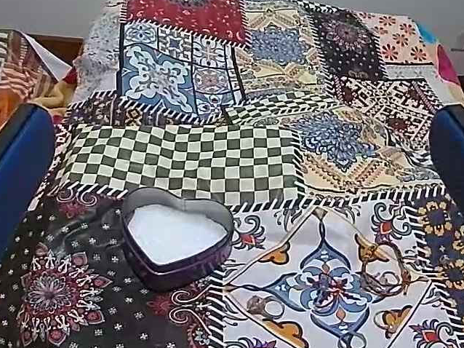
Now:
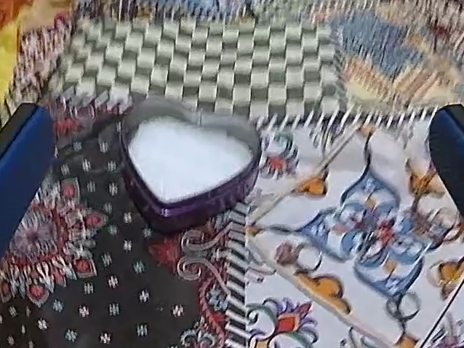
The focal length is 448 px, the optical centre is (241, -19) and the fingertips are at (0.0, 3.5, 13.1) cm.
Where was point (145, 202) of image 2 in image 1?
[142, 268]
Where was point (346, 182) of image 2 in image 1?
[304, 252]
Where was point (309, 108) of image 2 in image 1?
[273, 196]
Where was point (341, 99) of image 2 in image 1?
[299, 188]
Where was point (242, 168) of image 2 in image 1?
[219, 240]
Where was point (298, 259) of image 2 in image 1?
[264, 309]
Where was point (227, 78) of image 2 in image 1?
[205, 173]
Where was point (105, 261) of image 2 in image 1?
[111, 311]
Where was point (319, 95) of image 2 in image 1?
[281, 185]
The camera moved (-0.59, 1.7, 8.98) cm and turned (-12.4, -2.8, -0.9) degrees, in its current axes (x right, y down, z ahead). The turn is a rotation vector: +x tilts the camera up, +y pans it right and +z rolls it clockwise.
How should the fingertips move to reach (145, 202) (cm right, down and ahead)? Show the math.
Match in image 1: (142, 268)
Lens distortion: too large to triangulate
Depth: about 25.2 cm
Right of the camera: about -6.0 cm
Down from the camera: about 13.9 cm
Offset = (right, down, depth) - fingertips = (-6.0, 13.9, 25.2) - (0.0, 3.5, 13.1) = (-6.0, 10.4, 12.1) cm
Would closing now pinch that exact spot? no
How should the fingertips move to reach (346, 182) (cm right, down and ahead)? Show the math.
Match in image 1: (304, 252)
Lens distortion: too large to triangulate
Depth: about 30.8 cm
Right of the camera: about 7.9 cm
Down from the camera: about 15.2 cm
Offset = (right, down, depth) - fingertips = (7.9, 15.2, 30.8) - (0.0, 3.5, 13.1) = (7.9, 11.7, 17.7) cm
Would closing now pinch that exact spot? no
